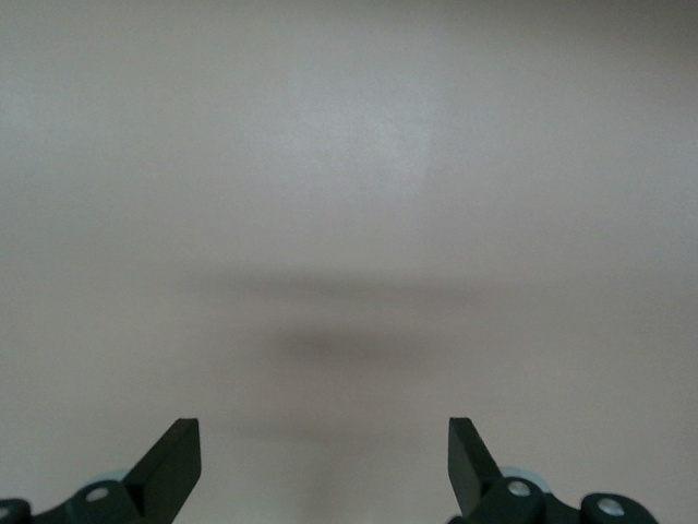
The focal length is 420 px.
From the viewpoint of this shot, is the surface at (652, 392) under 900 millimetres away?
yes

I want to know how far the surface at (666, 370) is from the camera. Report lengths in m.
0.589 metres

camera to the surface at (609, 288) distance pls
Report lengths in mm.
569 millimetres

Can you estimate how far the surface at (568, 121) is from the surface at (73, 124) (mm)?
631 millimetres

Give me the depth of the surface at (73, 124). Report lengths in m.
0.539 metres

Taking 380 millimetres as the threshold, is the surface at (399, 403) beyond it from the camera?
yes

